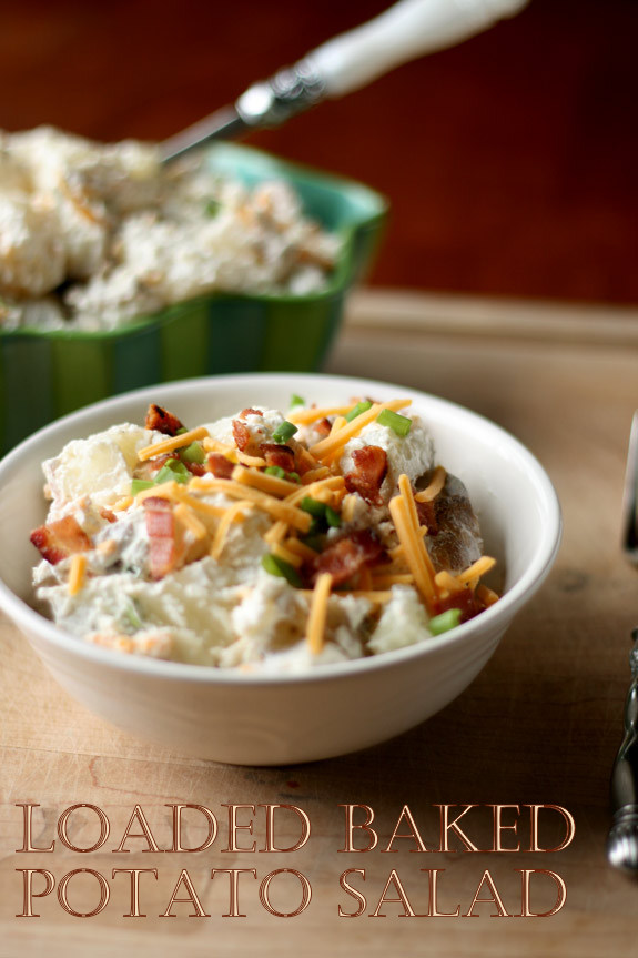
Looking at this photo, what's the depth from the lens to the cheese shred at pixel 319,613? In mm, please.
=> The depth is 353 mm.
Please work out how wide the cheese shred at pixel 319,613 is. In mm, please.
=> About 4 mm.
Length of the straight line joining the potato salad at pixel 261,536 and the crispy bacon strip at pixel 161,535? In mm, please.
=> Roughly 23 mm.
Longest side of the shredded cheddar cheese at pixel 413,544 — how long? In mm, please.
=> Around 33 mm long.
